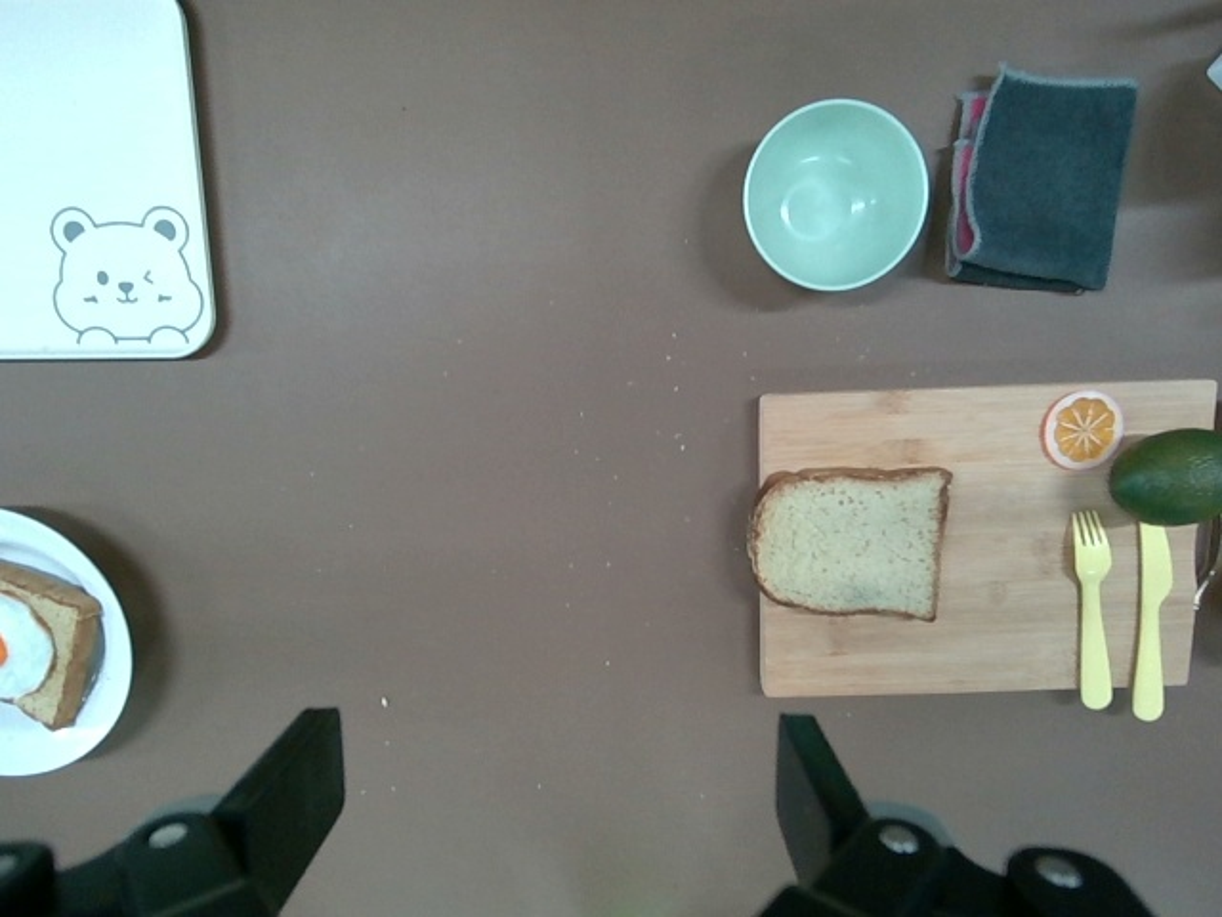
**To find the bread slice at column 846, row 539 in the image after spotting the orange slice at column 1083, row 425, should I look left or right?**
left

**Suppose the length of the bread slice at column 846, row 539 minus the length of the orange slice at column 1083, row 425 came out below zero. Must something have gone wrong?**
yes

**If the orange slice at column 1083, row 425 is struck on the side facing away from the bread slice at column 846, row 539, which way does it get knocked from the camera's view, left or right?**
left

